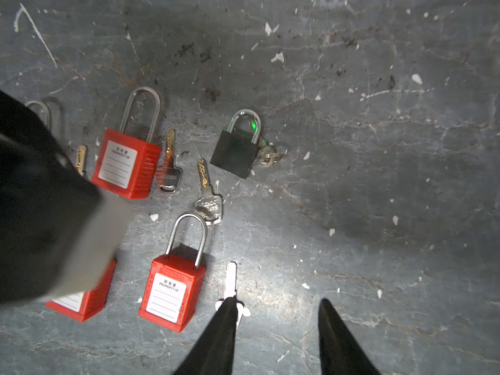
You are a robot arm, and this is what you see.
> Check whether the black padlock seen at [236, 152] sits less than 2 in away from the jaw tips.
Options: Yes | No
No
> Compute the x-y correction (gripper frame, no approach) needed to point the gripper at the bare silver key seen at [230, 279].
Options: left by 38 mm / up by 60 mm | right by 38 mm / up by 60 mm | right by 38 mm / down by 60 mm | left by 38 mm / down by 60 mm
left by 38 mm / down by 60 mm
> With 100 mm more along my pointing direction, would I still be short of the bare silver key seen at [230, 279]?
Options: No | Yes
No
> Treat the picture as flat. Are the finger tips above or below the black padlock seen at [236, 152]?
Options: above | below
below
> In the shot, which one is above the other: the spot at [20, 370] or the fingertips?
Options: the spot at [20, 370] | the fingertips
the fingertips
